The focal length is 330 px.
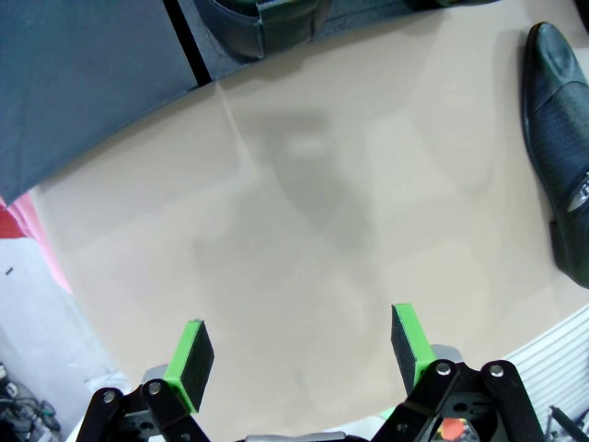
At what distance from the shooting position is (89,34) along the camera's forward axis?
0.172 meters

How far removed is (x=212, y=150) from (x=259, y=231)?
81mm

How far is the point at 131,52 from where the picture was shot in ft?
0.603

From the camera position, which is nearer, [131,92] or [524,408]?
[524,408]

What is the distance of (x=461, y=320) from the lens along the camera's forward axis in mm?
310

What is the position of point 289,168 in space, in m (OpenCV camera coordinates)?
(-0.005, -0.048, 0.276)

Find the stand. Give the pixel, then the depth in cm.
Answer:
[84, 83], 18.7 cm

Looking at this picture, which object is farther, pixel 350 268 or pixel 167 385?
pixel 350 268

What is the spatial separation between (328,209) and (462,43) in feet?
0.660

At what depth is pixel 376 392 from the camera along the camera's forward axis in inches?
13.02

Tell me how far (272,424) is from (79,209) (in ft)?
1.040

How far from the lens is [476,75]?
253 millimetres

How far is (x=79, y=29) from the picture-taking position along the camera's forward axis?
0.554 feet

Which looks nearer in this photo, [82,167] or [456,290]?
[82,167]

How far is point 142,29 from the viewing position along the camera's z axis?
0.178 m

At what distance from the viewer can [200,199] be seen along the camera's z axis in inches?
11.08

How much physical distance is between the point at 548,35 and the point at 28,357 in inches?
94.47

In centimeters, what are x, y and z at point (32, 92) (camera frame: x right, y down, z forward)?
(-20.1, -10.3, 18.2)
